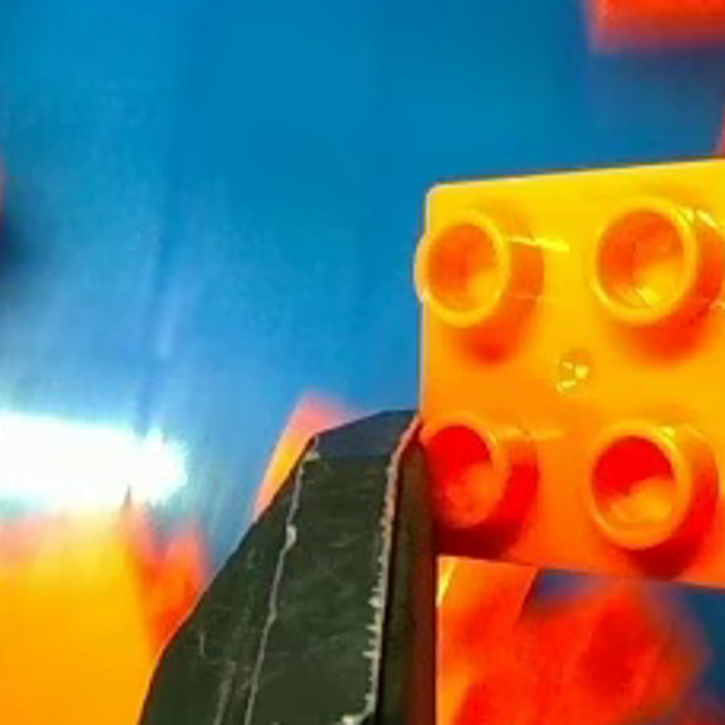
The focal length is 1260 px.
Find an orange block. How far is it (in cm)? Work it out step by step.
Pixel: (605, 310)
Endpoints: (613, 170), (613, 570)
Apparent size = 570 − 170 = 400 px
Physical size ≈ 3.3 cm
Depth = focal length × physical size ÷ apparent size = 1260 × 3.3 ÷ 400 = 10.4 cm
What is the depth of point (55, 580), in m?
0.143
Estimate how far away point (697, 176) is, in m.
0.100
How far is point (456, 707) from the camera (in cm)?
13.2
